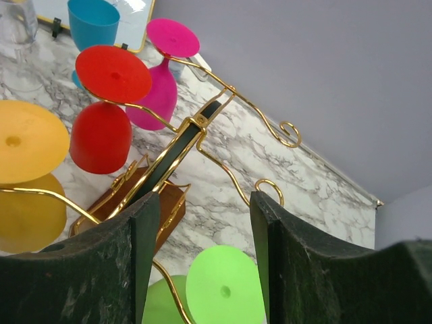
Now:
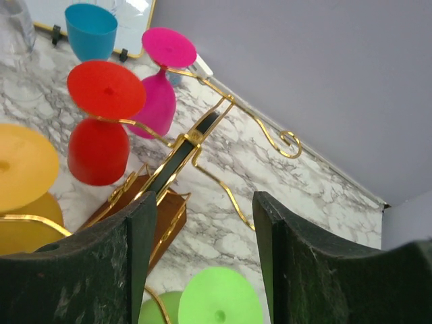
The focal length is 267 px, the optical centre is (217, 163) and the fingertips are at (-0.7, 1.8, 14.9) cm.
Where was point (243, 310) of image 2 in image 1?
[247, 285]
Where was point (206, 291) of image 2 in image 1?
[211, 269]
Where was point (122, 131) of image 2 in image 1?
[125, 119]
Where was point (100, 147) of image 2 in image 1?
[104, 133]
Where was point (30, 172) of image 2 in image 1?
[41, 147]
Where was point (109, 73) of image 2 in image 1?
[116, 57]
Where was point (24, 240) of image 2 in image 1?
[30, 220]
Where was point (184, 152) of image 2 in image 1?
[189, 136]
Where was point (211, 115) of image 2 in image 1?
[214, 103]
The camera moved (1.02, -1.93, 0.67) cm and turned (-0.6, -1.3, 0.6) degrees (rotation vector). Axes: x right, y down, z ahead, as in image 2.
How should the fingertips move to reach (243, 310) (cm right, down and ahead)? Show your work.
Match in image 1: (247, 285)
Lens distortion: small
Corrected for the turn = (247, 285) rotated by (0.6, 1.3, -0.6) degrees = (254, 282)
Disparity in y = 282 − 310 = -28 px
Pixels from centre = 282 − 163 = 119 px
Depth = (focal length × move down − pixels from centre × move ahead) / disparity = (267 × (-1.93) − 119 × 0.67) / (-28) = (-515.31 − 79.73) / (-28) = -595.04 / (-28) = 21.3 cm
Right of the camera = (x − centre x) × depth / focal length = (243 − 217) × 21.3 / 267 = 2.1 cm
Down from the camera = (y − centre y) × depth / focal length = (310 − 163) × 21.3 / 267 = 11.7 cm
From the fingertips = (right, down, depth) − fingertips = (2.1, 11.7, 21.3) − (-0.7, 1.8, 14.9) = (2.8, 9.9, 6.4) cm
Is that point where the fingertips would close? no
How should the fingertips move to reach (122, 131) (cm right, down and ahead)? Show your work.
Match in image 1: (125, 119)
Lens distortion: small
Corrected for the turn = (125, 119) rotated by (0.6, 1.3, -0.6) degrees = (131, 117)
Disparity in y = 117 − 131 = -14 px
Pixels from centre = 117 − 163 = -46 px
Depth = (focal length × move down − pixels from centre × move ahead) / disparity = (267 × (-1.93) − (-46) × 0.67) / (-14) = (-515.31 − (-30.82)) / (-14) = -484.49 / (-14) = 34.6 cm
Right of the camera = (x − centre x) × depth / focal length = (122 − 217) × 34.6 / 267 = -12.3 cm
Down from the camera = (y − centre y) × depth / focal length = (131 − 163) × 34.6 / 267 = -4.1 cm
From the fingertips = (right, down, depth) − fingertips = (-12.3, -4.1, 34.6) − (-0.7, 1.8, 14.9) = (-11.6, -5.9, 19.7) cm
Is that point where the fingertips would close? no
